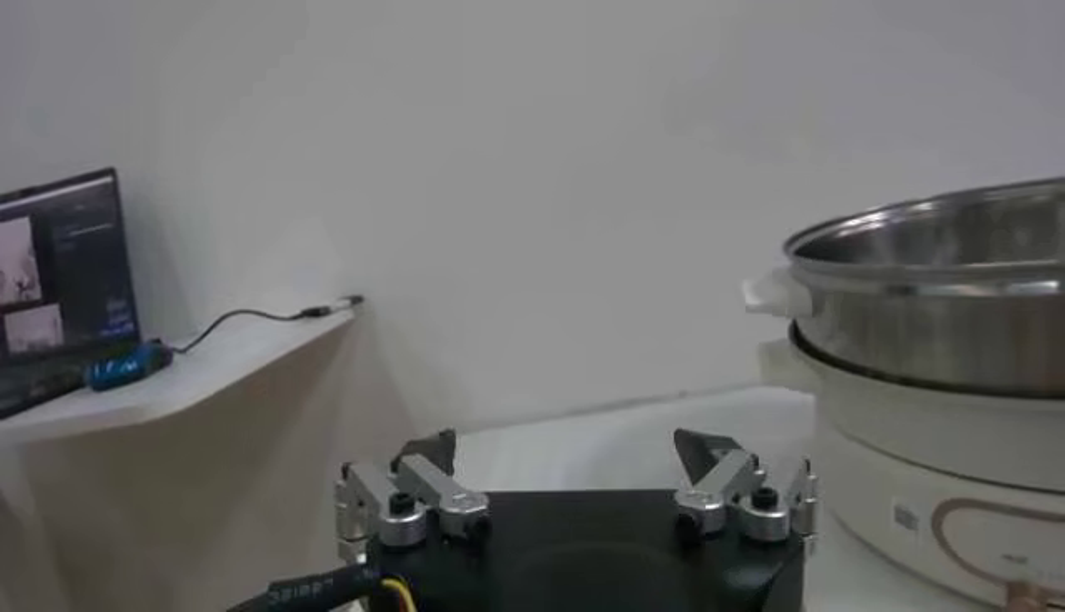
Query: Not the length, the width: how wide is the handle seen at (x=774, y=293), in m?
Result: 0.047
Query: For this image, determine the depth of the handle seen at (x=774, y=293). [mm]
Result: 409
